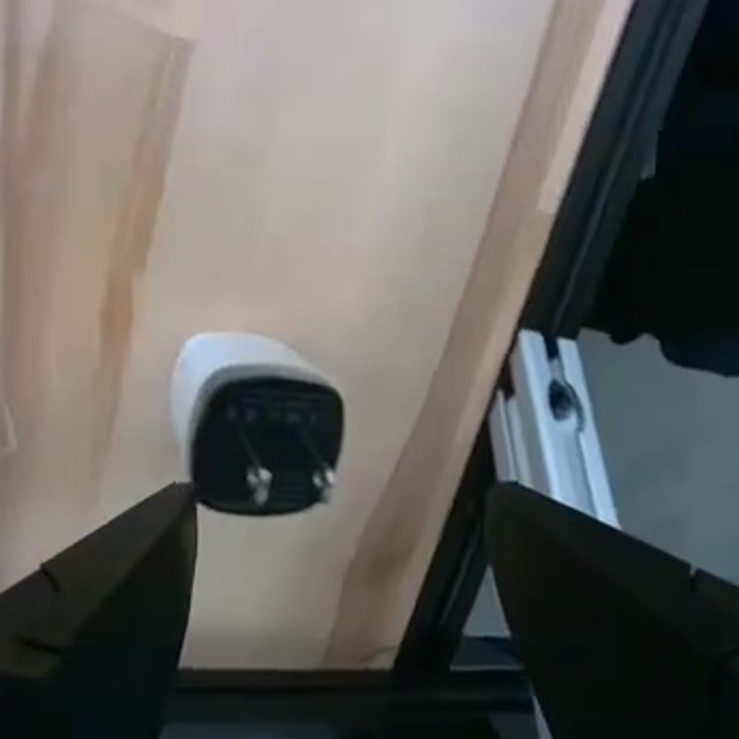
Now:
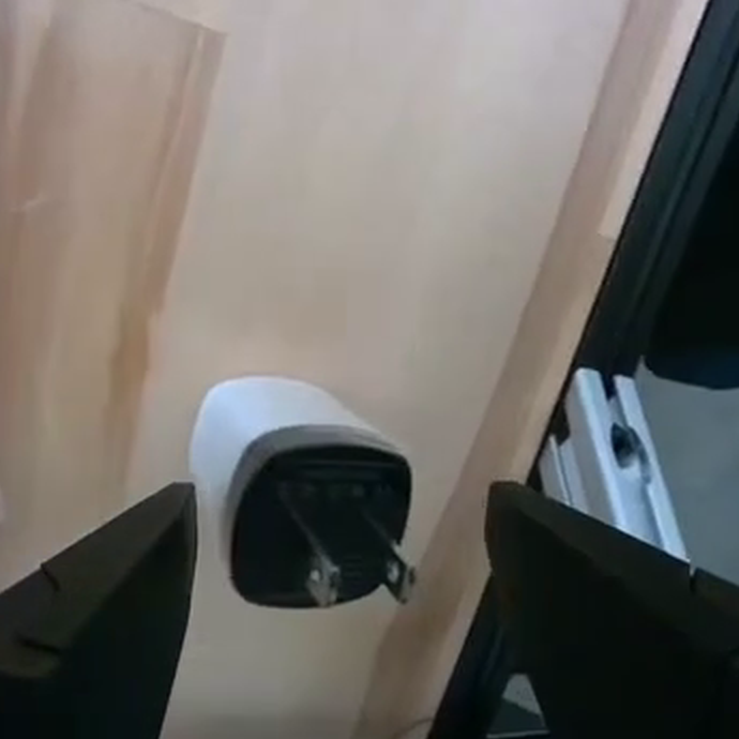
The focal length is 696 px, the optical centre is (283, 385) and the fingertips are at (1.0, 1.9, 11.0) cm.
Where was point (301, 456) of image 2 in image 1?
[247, 386]
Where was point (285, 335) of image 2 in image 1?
[251, 296]
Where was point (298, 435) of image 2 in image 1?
[246, 370]
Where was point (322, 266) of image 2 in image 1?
[281, 238]
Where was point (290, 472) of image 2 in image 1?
[237, 399]
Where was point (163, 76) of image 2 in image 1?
[142, 79]
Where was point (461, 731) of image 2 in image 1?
[425, 660]
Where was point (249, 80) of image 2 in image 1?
[215, 80]
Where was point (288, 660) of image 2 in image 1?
[257, 578]
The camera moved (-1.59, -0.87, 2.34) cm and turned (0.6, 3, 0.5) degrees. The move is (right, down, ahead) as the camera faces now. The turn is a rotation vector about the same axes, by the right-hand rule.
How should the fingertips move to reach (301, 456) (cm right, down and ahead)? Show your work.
In image 1: (247, 386)
Lens distortion: small
With the camera's turn undone = (247, 386) rotated by (-0.6, -3, -0.5) degrees = (210, 394)
Parallax in x = 210 - 301 = -91 px
Pixels from centre = 210 - 283 = -73 px
Depth = (focal length × move right - pixels from centre × move ahead) / parallax = (696 × (-1.59) - (-73) × 2.34) / (-91) = (-1106.64 - (-170.82)) / (-91) = -935.82 / (-91) = 10.3 cm
Right of the camera = (x - centre x) × depth / focal length = (301 - 283) × 10.3 / 696 = 0.3 cm
Down from the camera = (y - centre y) × depth / focal length = (456 - 385) × 10.3 / 696 = 1.1 cm
From the fingertips = (right, down, depth) - fingertips = (0.3, 1.1, 10.3) - (1.0, 1.9, 11.0) = (-0.7, -0.8, -0.7) cm
Is that point where the fingertips would close? maybe
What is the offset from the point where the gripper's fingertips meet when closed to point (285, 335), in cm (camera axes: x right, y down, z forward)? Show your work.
In image 1: (251, 296)
Lens distortion: small
With the camera's turn undone = (251, 296) rotated by (-0.6, -3, -0.5) degrees = (214, 304)
Parallax in x = 214 - 285 = -71 px
Pixels from centre = 214 - 283 = -69 px
Depth = (focal length × move right - pixels from centre × move ahead) / parallax = (696 × (-1.59) - (-69) × 2.34) / (-71) = (-1106.64 - (-161.46)) / (-71) = -945.18 / (-71) = 13.3 cm
Right of the camera = (x - centre x) × depth / focal length = (285 - 283) × 13.3 / 696 = 0.0 cm
Down from the camera = (y - centre y) × depth / focal length = (335 - 385) × 13.3 / 696 = -1.0 cm
From the fingertips = (right, down, depth) - fingertips = (0.0, -1.0, 13.3) - (1.0, 1.9, 11.0) = (-1.0, -2.9, 2.3) cm
Is that point where the fingertips would close? no
